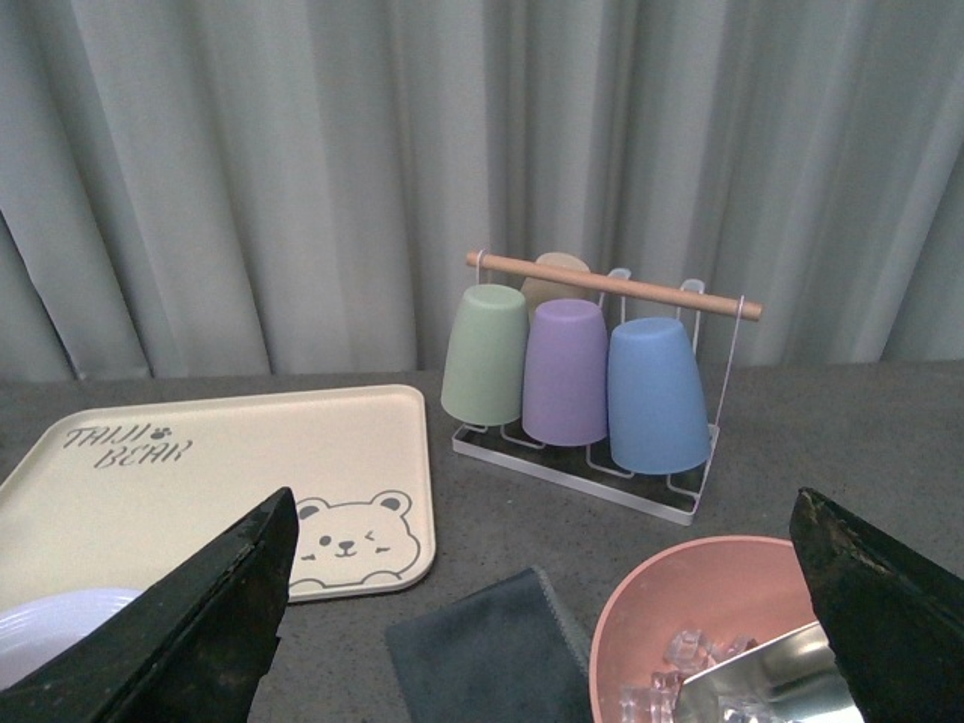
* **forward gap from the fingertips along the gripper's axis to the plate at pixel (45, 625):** 17.3 cm.
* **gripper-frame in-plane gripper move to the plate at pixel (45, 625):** Left: 29.1 cm and down: 26.7 cm.
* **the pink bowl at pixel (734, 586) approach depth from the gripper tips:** 17.5 cm.
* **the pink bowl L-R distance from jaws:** Right: 14.6 cm.
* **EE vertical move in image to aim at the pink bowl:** Down.
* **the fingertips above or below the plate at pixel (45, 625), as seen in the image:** Above.
